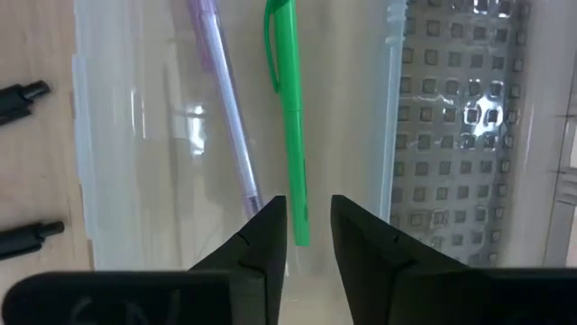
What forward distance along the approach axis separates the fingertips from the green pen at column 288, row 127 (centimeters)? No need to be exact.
5 cm
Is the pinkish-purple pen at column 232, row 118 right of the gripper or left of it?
left
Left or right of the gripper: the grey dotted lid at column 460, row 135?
right
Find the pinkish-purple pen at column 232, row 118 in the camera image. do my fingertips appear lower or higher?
lower
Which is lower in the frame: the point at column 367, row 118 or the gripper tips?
the gripper tips
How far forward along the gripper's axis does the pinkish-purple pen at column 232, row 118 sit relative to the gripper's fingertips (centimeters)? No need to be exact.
6 cm
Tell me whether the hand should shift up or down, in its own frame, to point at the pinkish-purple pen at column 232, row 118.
up
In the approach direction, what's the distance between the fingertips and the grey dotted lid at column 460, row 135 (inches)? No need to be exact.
3 in
